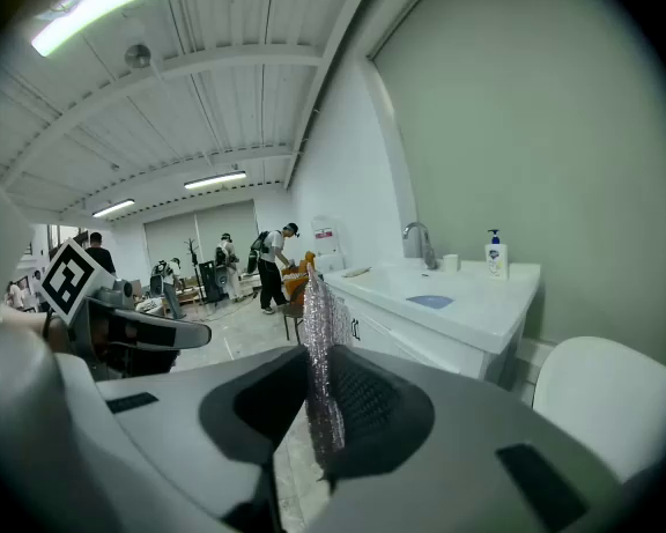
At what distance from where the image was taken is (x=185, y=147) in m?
1.80

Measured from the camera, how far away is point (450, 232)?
36.98 inches

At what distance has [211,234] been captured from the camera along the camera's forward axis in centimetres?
356.4

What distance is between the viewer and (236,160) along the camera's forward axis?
7.959ft

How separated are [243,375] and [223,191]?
4.68 meters

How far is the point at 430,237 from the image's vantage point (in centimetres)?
108.5

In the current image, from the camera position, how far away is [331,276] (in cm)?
112.9

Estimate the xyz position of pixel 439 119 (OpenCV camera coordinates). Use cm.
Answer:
(64.8, -85.7, 75.7)

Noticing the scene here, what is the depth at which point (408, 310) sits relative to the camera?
50.9cm

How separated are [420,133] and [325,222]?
1325 millimetres

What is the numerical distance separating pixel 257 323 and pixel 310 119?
3094 mm

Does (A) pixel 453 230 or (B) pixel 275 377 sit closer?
(B) pixel 275 377

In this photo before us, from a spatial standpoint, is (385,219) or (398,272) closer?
(398,272)

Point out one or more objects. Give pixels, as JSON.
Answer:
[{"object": "plate", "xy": [430, 303]}, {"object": "silvery mesh scrubber", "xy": [319, 350]}]

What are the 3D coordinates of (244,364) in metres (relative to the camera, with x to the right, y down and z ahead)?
(-0.044, 0.050, 0.076)

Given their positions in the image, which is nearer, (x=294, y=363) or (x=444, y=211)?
(x=294, y=363)

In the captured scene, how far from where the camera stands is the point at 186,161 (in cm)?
210.8

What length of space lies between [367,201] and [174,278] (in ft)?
12.99
